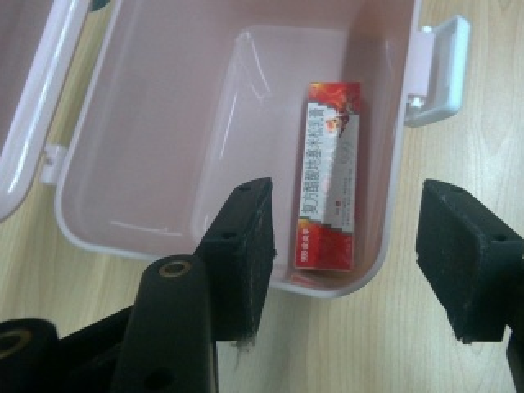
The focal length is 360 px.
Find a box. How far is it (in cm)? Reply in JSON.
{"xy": [192, 120], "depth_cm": 27.2}
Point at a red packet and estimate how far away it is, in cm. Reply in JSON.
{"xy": [333, 125], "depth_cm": 26.7}
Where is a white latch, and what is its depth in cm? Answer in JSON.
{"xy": [54, 151], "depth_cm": 17.2}
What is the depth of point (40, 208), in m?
0.313
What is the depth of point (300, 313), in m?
0.268
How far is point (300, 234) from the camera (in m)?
0.254
